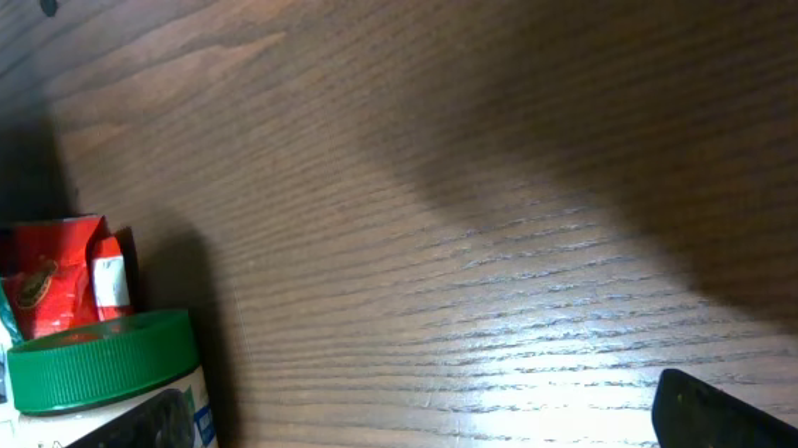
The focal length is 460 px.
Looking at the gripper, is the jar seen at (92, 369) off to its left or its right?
left
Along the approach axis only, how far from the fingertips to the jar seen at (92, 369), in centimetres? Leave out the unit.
6.2
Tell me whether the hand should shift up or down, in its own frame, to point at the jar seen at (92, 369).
down
